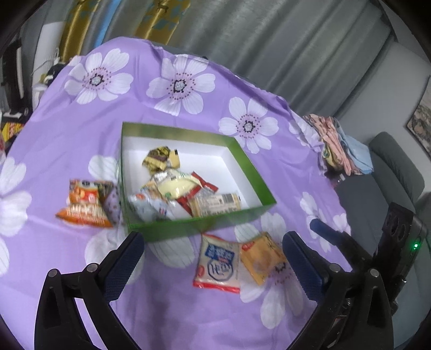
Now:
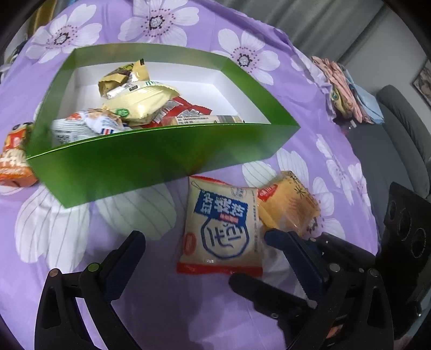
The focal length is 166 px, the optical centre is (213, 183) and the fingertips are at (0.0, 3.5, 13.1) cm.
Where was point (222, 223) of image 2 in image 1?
[219, 262]
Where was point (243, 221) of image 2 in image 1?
[230, 262]
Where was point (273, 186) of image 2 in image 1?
[252, 242]
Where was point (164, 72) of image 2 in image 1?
[186, 148]
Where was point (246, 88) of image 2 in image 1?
[245, 168]
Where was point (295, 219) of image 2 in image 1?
[264, 263]
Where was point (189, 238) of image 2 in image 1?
[201, 268]
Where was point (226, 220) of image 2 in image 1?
[221, 260]
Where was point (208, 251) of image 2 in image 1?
[210, 276]
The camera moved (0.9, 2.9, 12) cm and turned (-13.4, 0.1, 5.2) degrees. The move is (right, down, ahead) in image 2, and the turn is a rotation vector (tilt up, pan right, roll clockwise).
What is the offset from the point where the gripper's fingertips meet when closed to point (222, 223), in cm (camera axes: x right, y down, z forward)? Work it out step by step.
In image 1: (219, 262)
Lens distortion: small
With the camera's turn undone = (219, 262) rotated by (13.4, -0.1, -5.2) degrees = (223, 218)
Shift in y = 218 − 223 = -5 px, too small to triangulate
Depth by eye ≈ 13.8 cm
Right of the camera = (x − centre x) × depth ÷ focal length = (222 − 213) × 13.8 ÷ 166 = 0.7 cm
Down from the camera = (y − centre y) × depth ÷ focal length = (223 − 183) × 13.8 ÷ 166 = 3.3 cm
From the fingertips = (right, down, depth) − fingertips = (0.7, 3.3, 13.8) − (0.0, 3.5, 13.1) = (0.7, -0.2, 0.7) cm
If I closed now, would that point be between the fingertips? maybe
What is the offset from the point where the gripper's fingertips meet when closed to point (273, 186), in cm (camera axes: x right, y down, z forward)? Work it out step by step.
In image 1: (252, 242)
Lens distortion: small
With the camera's turn undone = (252, 242) rotated by (13.4, -0.1, -5.2) degrees = (253, 197)
Shift in x = 253 − 273 = -20 px
Pixels from centre = 253 − 213 = 40 px
Depth = (focal length × move right − pixels from centre × move ahead) ÷ shift = (166 × 0.9 − 40 × 12) ÷ (-20) = (149.4 − 480) ÷ (-20) = -330.6 ÷ (-20) = 16.5 cm
Right of the camera ≈ 6.3 cm
Down from the camera ≈ 0.3 cm
From the fingertips = (right, down, depth) − fingertips = (6.3, 0.3, 16.5) − (0.0, 3.5, 13.1) = (6.3, -3.2, 3.4) cm
If I closed now, would that point be between the fingertips? no
